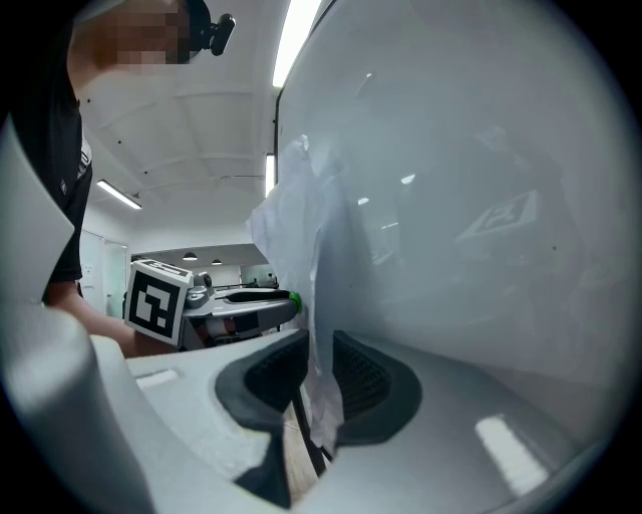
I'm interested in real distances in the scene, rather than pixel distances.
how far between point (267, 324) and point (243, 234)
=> 164.2 inches.
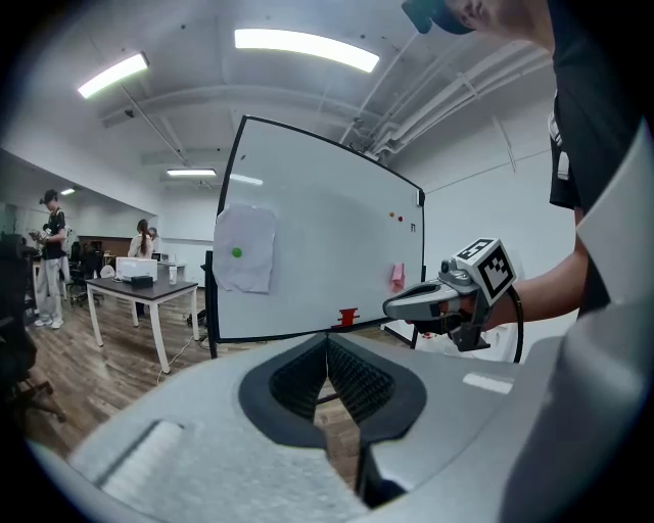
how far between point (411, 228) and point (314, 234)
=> 27.4 inches.
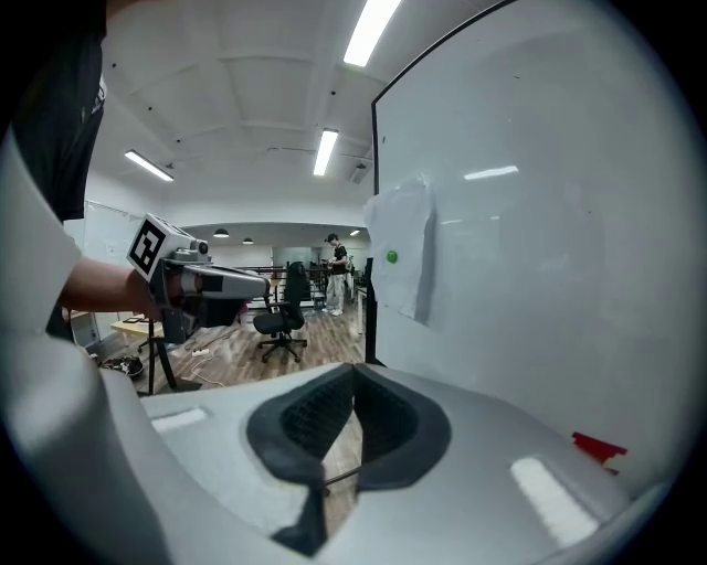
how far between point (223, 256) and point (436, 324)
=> 240.6 inches.
